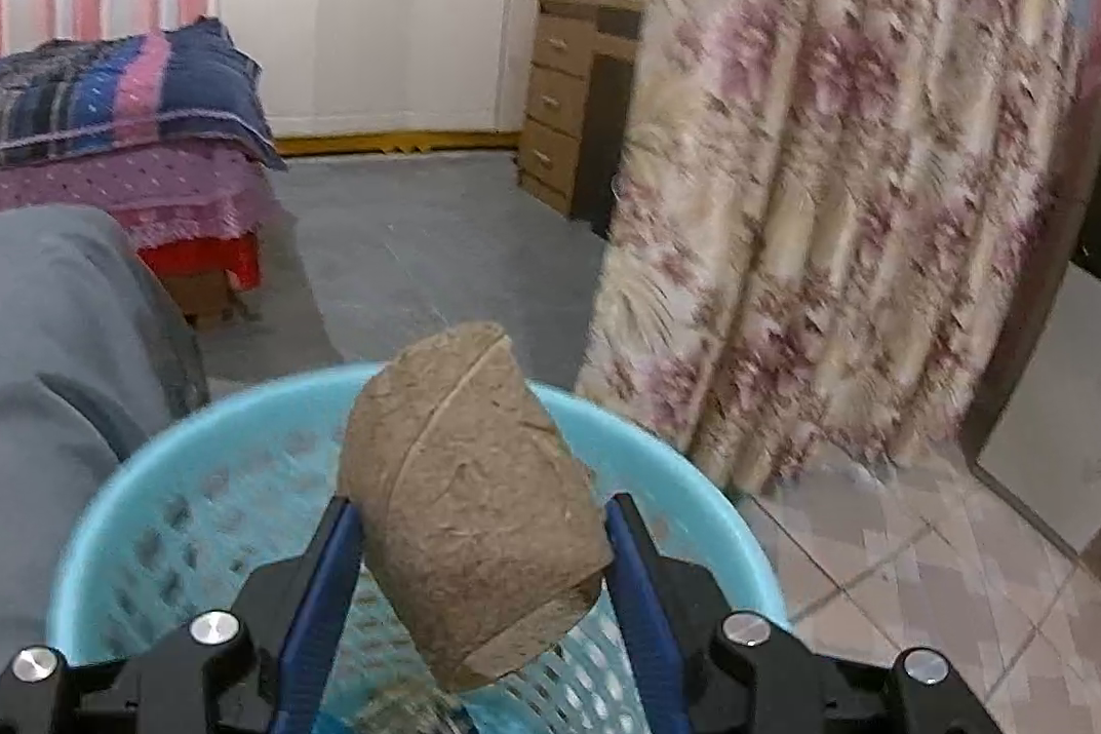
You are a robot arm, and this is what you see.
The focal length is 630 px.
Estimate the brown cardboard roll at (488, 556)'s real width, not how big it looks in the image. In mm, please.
43 millimetres.

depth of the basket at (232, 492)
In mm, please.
261 millimetres.

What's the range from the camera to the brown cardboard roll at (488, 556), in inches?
4 inches.

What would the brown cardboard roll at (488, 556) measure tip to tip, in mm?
61 millimetres.

